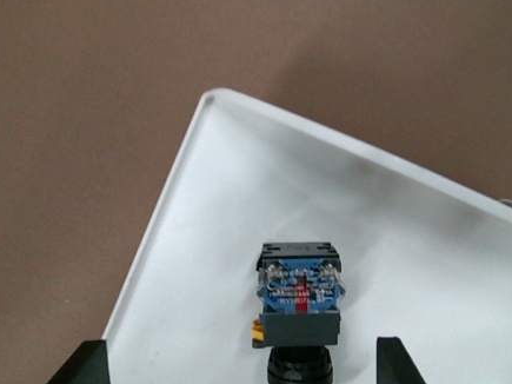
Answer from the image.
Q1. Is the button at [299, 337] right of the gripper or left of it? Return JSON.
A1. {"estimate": "right"}

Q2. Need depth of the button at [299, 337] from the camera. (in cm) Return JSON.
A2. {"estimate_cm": 20.0}

